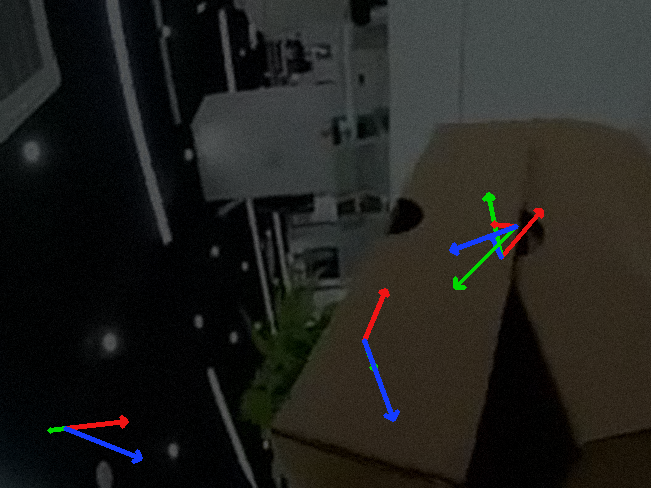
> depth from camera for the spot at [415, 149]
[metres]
0.87
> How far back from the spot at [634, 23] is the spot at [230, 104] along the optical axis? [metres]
5.84
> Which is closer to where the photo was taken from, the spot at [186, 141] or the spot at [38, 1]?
spot at [38, 1]
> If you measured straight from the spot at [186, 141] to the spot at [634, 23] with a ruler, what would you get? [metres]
5.88
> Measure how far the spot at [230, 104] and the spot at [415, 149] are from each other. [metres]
5.54
